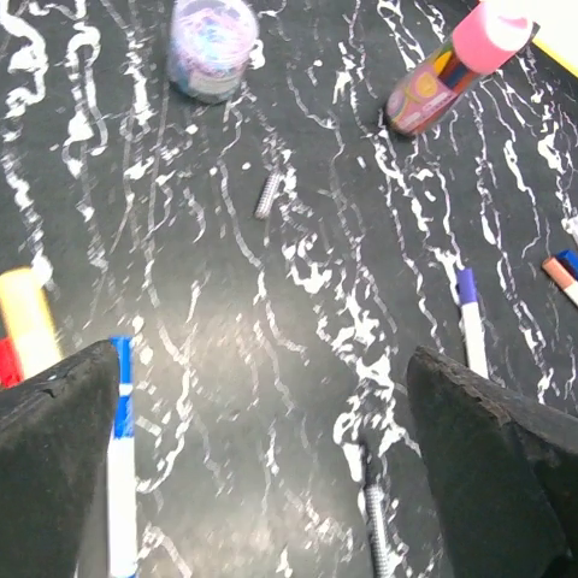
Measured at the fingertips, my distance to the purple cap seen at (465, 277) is 32.8 cm.
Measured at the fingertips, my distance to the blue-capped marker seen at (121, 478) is 20.3 cm.
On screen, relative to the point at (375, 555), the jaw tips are higher.
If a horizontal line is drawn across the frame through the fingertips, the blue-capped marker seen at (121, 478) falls below it.
